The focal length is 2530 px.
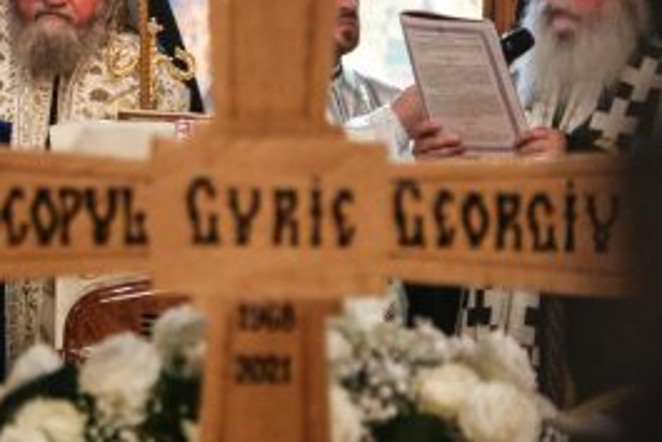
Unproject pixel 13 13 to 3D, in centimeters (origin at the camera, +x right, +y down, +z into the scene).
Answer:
(-74, -48, 583)

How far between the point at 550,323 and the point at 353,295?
317cm

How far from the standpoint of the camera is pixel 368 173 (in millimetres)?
1903

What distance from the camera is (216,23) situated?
190 centimetres

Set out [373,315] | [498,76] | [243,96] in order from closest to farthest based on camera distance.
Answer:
[243,96] → [373,315] → [498,76]

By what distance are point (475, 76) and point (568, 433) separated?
2.93 m

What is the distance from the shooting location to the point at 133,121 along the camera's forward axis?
423 cm

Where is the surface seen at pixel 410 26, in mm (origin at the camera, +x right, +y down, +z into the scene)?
(158, -385, 5010)

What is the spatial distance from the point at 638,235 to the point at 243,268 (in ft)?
2.81

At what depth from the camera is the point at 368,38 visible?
10.0 meters

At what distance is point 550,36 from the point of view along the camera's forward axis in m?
6.18

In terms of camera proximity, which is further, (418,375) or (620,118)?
(620,118)

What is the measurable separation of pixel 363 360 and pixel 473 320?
3.40 metres

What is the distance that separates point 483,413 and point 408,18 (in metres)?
3.00

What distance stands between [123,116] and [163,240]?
252 cm

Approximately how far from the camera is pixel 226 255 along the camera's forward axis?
74.5 inches

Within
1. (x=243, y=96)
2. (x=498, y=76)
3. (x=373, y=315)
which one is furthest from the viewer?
(x=498, y=76)

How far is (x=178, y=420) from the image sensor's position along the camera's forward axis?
2070mm

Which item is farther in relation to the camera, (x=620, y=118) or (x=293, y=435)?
(x=620, y=118)

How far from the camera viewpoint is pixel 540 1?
250 inches

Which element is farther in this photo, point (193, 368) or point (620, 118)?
point (620, 118)

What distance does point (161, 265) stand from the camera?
6.22 feet
